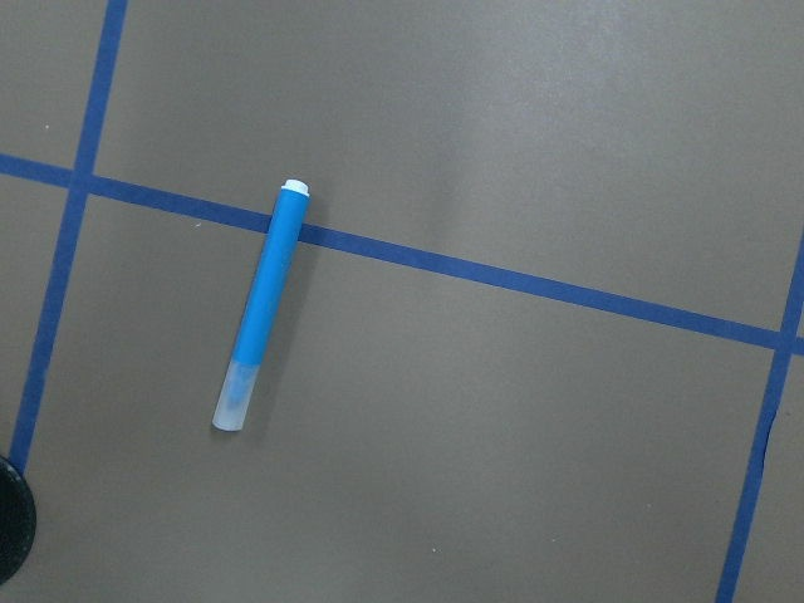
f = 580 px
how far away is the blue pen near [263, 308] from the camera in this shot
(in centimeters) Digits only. 30
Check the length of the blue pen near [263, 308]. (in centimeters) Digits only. 13
